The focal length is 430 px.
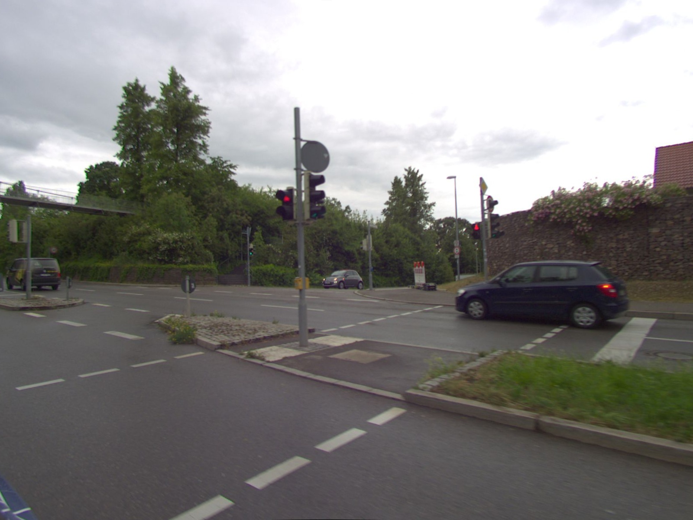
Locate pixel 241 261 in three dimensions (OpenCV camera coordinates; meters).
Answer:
(-9.98, 0.13, 40.64)

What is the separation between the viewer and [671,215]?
15.8 metres

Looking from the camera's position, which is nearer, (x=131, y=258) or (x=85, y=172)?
(x=131, y=258)

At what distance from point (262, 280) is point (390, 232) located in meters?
20.9

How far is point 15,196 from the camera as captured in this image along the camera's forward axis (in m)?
33.7

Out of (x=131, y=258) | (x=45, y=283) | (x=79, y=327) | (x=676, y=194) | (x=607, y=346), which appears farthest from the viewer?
(x=131, y=258)

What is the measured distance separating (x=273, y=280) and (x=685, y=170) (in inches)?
1107

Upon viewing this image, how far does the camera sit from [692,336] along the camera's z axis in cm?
843

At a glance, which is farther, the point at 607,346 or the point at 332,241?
the point at 332,241

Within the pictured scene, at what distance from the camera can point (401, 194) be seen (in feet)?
205

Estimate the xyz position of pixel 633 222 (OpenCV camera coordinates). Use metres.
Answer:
(10.66, -1.35, 16.52)

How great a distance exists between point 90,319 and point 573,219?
1750 centimetres

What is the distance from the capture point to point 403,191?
5692 cm

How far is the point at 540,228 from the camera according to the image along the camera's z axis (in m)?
18.5

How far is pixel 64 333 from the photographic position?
955cm

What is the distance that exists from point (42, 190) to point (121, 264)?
411 inches

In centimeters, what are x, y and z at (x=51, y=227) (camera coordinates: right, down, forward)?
(-3240, -350, 4616)

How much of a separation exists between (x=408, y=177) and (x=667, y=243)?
4164 centimetres

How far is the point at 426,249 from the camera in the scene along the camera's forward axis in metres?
50.0

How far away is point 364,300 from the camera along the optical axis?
1682cm

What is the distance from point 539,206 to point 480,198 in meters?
5.05

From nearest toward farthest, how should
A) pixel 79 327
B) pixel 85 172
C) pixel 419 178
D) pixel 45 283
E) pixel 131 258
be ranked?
pixel 79 327 < pixel 45 283 < pixel 131 258 < pixel 419 178 < pixel 85 172

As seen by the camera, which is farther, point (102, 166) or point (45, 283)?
point (102, 166)
